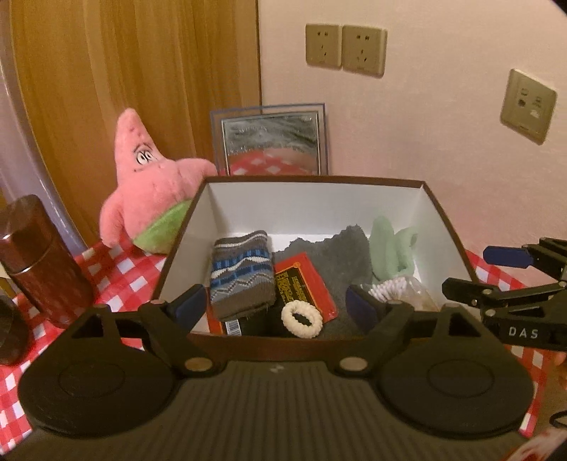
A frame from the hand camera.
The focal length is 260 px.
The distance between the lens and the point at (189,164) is 435 millimeters.
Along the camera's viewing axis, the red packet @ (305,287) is 336 millimeters out.
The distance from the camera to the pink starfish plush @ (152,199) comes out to 360 millimeters.
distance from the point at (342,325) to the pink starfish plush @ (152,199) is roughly 311 millimeters
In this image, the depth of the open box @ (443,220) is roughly 305 millimeters.
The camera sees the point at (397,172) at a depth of 461 millimeters.
